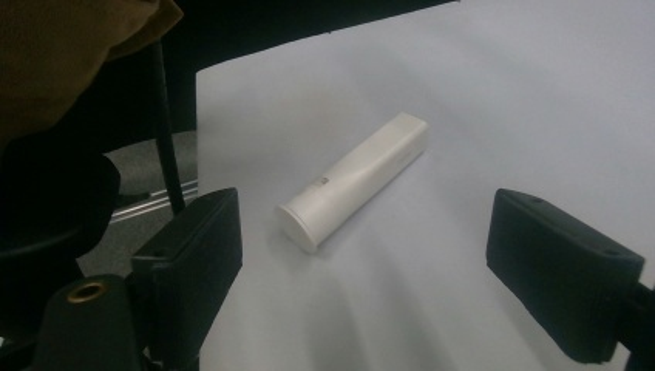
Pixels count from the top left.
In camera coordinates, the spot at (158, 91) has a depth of 228 mm.
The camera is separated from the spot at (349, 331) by 130 mm.
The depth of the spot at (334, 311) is 136 mm.
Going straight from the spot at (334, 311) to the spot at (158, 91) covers 189 mm.
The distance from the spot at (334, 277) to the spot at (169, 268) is 93 mm.
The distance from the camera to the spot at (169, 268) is 63 mm.
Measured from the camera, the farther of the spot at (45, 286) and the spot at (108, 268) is the spot at (108, 268).
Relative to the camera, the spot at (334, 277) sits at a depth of 146 mm.
